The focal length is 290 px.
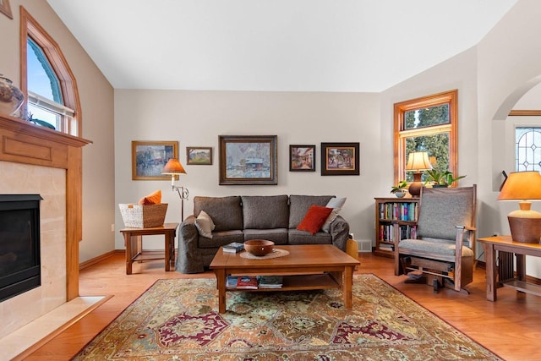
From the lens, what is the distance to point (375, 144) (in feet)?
15.5

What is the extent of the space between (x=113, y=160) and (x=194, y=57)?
2.02m

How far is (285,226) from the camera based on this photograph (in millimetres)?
4145

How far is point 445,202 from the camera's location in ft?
10.3

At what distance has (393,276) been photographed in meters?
3.29

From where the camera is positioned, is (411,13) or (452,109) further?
(452,109)

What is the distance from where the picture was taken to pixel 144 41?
143 inches

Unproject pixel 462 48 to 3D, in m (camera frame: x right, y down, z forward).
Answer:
(2.48, -1.70, 3.75)

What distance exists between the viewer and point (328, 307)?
7.82 ft

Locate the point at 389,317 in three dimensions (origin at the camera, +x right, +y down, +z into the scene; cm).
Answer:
(90, 104, 220)

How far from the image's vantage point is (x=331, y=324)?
2.09m

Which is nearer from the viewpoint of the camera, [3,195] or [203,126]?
[3,195]

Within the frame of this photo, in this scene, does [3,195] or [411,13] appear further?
[411,13]

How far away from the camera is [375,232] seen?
4.52 meters

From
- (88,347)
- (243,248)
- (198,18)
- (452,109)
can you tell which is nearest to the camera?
(88,347)

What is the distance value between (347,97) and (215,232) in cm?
298

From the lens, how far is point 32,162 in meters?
2.16

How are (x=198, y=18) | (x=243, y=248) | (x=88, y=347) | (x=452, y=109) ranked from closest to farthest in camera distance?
(x=88, y=347) → (x=243, y=248) → (x=198, y=18) → (x=452, y=109)

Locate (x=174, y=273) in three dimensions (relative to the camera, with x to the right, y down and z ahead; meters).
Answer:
(-1.13, 1.10, 3.43)

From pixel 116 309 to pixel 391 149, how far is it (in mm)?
4165

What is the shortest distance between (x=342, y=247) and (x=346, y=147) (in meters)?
1.81

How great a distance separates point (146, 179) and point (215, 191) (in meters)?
1.07

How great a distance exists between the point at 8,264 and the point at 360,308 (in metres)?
2.59
